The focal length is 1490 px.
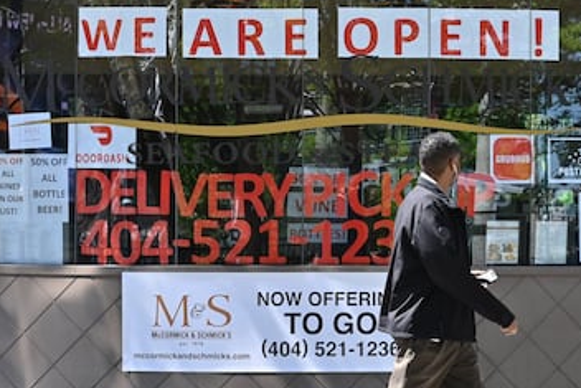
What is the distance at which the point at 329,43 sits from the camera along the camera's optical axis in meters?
11.1

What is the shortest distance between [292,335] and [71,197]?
194 cm

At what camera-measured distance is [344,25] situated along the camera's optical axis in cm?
1110

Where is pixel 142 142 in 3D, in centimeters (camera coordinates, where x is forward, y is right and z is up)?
(1106, -110, 38)

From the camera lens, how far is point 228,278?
1091cm

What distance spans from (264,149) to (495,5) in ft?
6.69

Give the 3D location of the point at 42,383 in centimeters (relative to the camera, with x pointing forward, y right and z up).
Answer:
(1096, -183, -140)

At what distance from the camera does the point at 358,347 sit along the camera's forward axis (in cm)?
1083

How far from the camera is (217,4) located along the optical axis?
11135mm

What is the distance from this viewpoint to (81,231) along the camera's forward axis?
36.3ft

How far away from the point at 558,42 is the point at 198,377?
367 centimetres

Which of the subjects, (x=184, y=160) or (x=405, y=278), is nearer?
(x=405, y=278)

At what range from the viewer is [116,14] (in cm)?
1115

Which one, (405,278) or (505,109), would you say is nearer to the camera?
(405,278)

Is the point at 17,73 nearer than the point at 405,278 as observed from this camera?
No

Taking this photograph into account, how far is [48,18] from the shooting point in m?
11.2

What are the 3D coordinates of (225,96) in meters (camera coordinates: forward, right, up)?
(11.06, -0.48, 0.72)

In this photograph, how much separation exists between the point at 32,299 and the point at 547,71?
13.7 ft

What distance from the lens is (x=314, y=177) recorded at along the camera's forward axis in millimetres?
11033

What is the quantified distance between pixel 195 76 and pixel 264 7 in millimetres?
731

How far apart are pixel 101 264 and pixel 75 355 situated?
696mm
